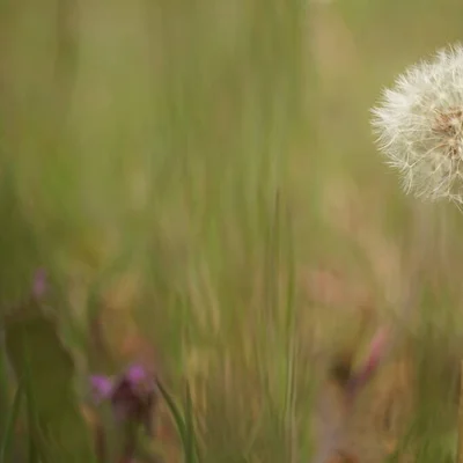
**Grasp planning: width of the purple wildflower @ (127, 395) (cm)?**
Something like 1.9 cm.

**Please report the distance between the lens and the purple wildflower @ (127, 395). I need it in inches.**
Roughly 12.3 in.

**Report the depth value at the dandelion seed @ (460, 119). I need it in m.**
It's 0.279 m away.

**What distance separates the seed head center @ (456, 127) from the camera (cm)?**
Its depth is about 27.8 cm.

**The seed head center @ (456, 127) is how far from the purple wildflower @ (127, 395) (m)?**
Estimated: 0.114 m.

